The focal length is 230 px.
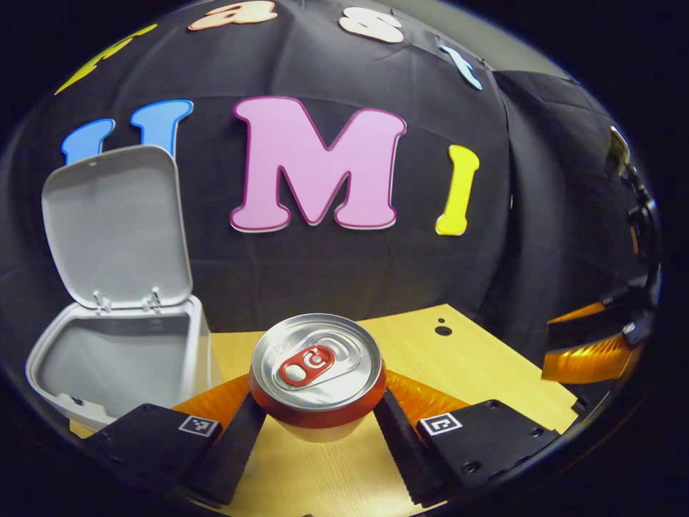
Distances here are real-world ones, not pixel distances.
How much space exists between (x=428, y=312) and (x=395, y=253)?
1.016ft

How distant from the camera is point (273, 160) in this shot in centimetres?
37.3

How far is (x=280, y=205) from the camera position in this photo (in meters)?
0.42

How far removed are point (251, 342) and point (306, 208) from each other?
395mm

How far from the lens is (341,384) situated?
86 millimetres

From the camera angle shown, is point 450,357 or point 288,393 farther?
point 450,357

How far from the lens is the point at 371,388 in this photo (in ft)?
0.28

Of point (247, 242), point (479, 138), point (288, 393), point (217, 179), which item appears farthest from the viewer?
point (479, 138)

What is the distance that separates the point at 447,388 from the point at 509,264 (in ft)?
1.90

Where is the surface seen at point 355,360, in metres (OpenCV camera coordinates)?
(0.006, 0.052, 0.095)

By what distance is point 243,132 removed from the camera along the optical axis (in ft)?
1.08

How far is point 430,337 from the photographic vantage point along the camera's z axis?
61.2cm

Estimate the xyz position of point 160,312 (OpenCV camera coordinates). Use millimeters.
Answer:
(-212, 71, 197)

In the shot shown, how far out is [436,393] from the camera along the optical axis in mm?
95

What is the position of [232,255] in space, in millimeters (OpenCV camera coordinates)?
(-228, -7, 429)

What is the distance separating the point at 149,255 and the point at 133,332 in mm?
135

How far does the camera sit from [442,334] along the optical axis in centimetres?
62.4

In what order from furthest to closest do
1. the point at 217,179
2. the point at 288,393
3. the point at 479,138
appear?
the point at 479,138 → the point at 217,179 → the point at 288,393

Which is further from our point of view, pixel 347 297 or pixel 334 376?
pixel 347 297

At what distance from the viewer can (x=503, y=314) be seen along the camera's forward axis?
28.22 inches

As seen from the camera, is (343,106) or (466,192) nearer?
(343,106)

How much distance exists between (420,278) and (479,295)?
0.40 m

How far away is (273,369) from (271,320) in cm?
50.1
